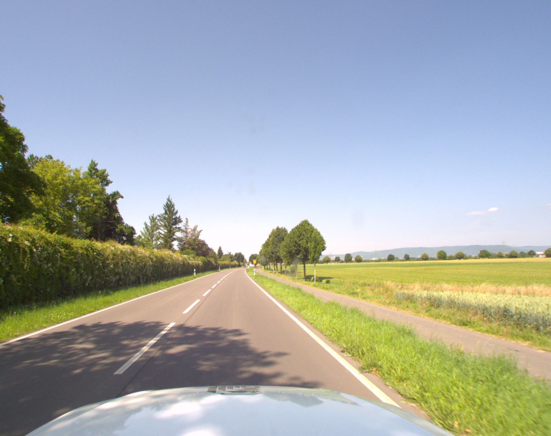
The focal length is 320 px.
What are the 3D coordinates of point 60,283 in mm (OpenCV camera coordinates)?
(-9386, 2709, 12528)

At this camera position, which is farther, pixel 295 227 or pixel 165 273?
pixel 295 227

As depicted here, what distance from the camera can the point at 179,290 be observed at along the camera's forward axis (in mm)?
19107

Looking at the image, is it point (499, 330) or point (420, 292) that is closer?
point (499, 330)

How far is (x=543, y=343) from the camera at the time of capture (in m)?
8.88

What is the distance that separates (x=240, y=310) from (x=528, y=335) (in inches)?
316

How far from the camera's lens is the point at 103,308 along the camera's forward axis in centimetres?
1119

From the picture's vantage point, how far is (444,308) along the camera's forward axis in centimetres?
1435

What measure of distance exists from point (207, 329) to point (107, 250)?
1318cm

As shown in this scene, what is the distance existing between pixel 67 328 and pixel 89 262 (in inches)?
333

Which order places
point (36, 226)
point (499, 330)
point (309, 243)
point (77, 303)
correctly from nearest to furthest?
point (499, 330)
point (77, 303)
point (36, 226)
point (309, 243)

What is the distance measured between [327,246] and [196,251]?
33398 millimetres

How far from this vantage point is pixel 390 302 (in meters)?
17.0

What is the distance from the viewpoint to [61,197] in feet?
78.4

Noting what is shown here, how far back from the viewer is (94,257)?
15754 millimetres

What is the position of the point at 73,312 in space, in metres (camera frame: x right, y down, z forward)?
(-6.73, 3.06, 9.54)

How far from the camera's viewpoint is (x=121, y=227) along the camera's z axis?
28.7 m

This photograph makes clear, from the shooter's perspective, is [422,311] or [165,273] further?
[165,273]

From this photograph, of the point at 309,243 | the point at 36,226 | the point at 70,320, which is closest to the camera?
the point at 70,320

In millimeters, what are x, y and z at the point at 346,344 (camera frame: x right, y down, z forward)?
(1208, 2183, 5604)

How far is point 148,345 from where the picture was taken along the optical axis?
18.7ft

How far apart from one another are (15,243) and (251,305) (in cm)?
861

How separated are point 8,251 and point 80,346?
6.48 meters
